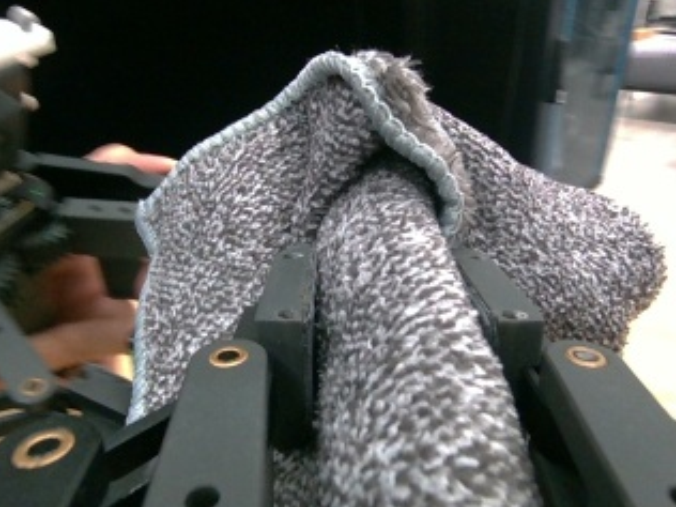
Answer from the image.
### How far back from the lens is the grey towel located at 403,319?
I'd estimate 0.071 m.

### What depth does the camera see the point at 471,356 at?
The depth is 0.066 m.

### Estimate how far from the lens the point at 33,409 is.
About 0.116 m.

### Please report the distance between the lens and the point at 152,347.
Roughly 0.101 m from the viewpoint.

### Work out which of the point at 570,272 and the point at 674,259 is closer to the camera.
The point at 570,272, it seems.

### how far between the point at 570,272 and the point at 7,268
approx 0.159 m

